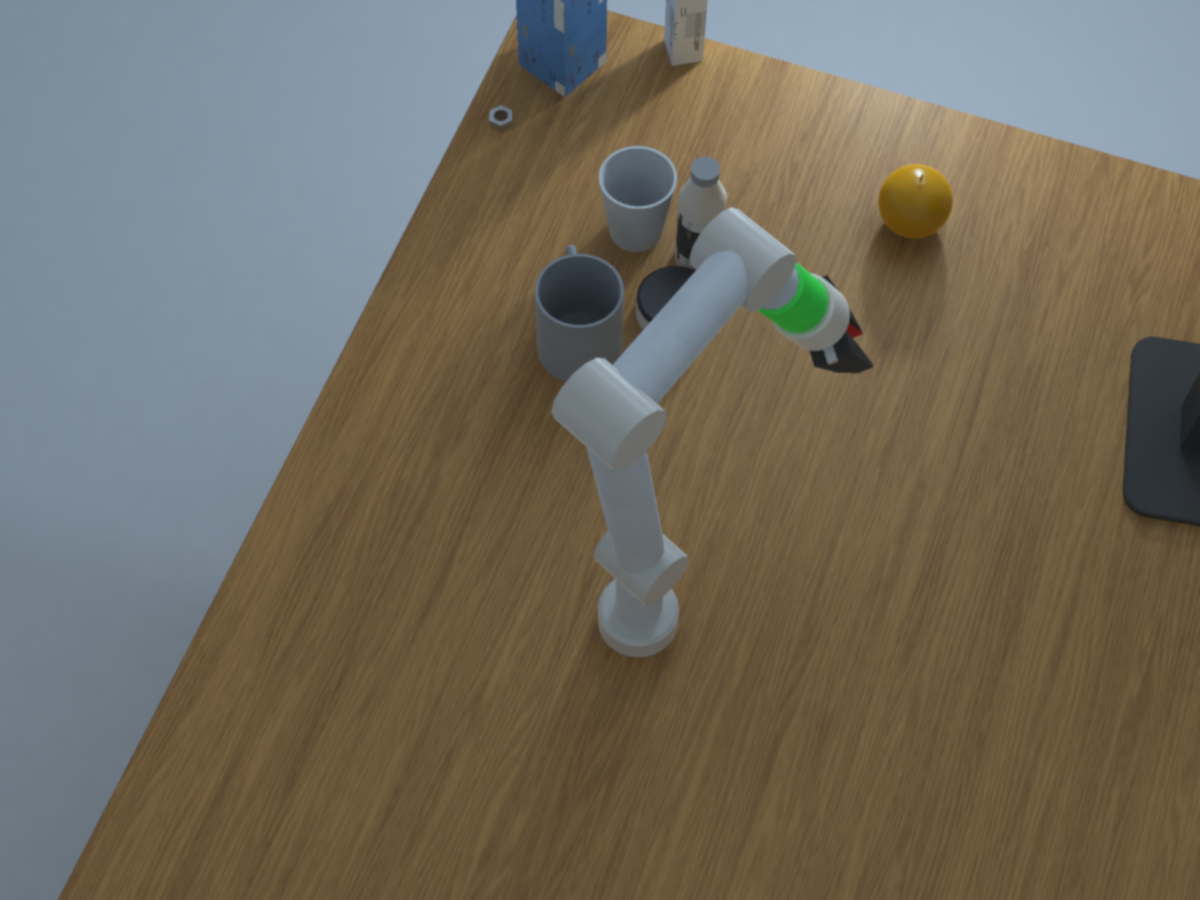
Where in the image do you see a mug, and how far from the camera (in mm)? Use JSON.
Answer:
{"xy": [578, 302], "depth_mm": 2036}

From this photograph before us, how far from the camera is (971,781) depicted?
70.82 inches

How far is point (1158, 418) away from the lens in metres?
1.985

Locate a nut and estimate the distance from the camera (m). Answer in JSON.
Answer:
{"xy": [501, 124], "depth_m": 2.166}

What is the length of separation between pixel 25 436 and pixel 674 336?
4.935 ft

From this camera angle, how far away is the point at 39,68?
3.031 m

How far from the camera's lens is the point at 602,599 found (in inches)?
72.91

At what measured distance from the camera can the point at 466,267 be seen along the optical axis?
6.841 feet

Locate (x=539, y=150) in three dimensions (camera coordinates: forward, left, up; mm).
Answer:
(2165, 69, 344)

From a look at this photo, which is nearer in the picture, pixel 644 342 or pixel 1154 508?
pixel 644 342

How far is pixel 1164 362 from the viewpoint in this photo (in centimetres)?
201.9

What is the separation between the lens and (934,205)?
205.0 centimetres

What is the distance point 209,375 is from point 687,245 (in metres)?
0.983

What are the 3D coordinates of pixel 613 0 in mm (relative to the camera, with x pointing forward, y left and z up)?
(3110, -22, 741)

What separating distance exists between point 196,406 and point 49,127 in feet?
1.915

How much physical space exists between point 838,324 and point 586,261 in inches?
14.29

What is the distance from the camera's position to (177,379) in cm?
274.8

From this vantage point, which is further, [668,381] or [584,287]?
[584,287]

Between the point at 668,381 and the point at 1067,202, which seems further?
the point at 1067,202
